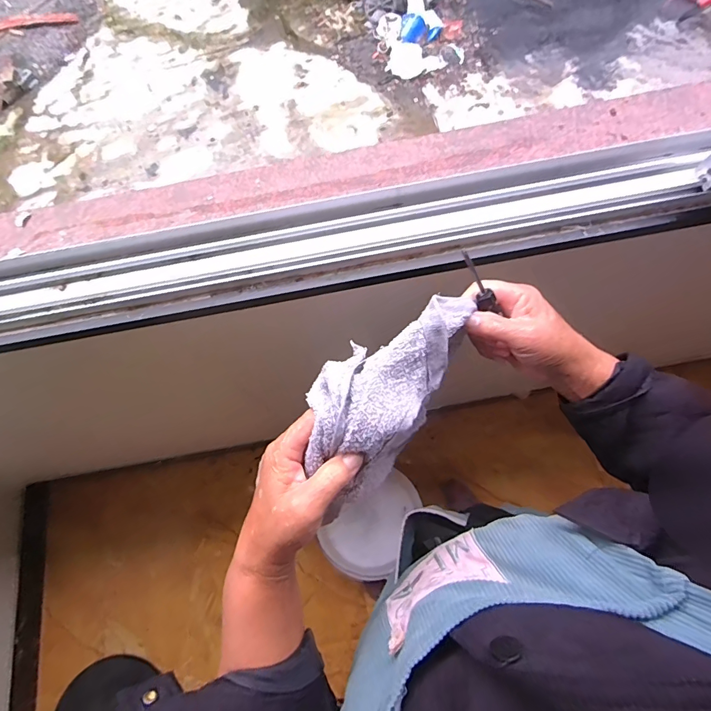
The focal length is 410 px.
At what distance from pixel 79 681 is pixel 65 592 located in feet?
0.809

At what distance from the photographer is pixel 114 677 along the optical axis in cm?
121.0

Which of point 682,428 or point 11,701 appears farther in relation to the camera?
point 11,701

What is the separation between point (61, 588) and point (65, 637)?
13.5 cm

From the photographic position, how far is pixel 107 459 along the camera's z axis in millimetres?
1389

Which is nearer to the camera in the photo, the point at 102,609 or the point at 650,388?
the point at 650,388

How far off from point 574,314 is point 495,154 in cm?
209.4

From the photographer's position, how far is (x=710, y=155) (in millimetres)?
420

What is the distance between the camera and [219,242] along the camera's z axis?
18.04 inches

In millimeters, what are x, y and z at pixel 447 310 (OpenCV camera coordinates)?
(81, -39, 365)

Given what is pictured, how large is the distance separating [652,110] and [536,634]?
0.569m

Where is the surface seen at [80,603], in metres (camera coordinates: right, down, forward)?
(-0.824, 0.743, 1.241)

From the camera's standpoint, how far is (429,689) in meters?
0.225

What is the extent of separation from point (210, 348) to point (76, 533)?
716 millimetres

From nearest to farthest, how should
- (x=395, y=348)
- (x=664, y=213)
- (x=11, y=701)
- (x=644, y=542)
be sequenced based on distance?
1. (x=644, y=542)
2. (x=395, y=348)
3. (x=664, y=213)
4. (x=11, y=701)

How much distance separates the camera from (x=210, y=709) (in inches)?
11.56

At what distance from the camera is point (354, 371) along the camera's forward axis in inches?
13.10

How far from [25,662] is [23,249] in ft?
4.426

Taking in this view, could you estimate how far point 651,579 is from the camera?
0.764 feet

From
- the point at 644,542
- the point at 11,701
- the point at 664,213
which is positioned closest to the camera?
the point at 644,542

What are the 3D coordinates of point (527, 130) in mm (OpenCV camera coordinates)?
(202, -264, 486)

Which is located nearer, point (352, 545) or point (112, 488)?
point (352, 545)

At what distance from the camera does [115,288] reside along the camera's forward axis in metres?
0.449
